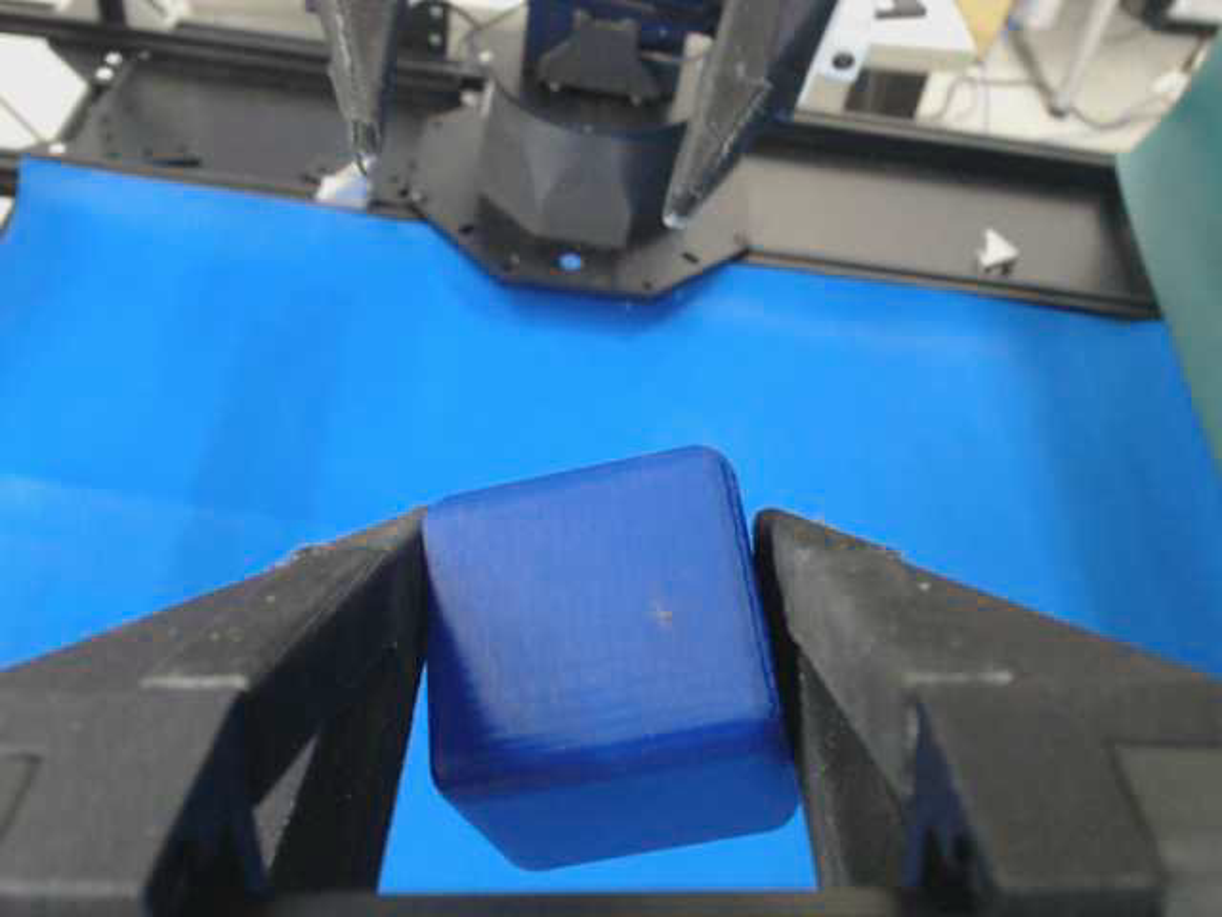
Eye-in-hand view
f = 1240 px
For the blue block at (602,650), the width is 36 mm.
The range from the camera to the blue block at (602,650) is 130 mm.
